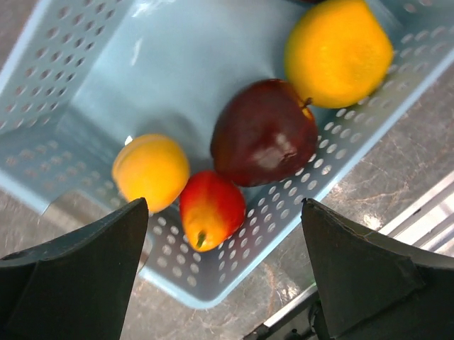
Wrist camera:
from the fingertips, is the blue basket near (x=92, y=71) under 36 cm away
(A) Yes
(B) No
A
